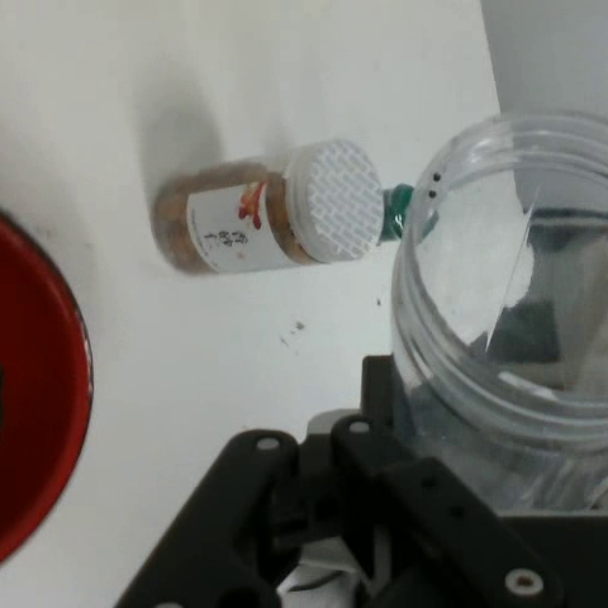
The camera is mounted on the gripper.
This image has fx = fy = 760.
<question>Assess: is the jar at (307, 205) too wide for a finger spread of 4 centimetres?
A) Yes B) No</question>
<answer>A)</answer>
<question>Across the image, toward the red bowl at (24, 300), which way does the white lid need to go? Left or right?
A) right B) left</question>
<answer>B)</answer>
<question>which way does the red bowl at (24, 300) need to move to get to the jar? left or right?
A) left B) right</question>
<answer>B)</answer>
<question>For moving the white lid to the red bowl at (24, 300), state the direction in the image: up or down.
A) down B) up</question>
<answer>A)</answer>
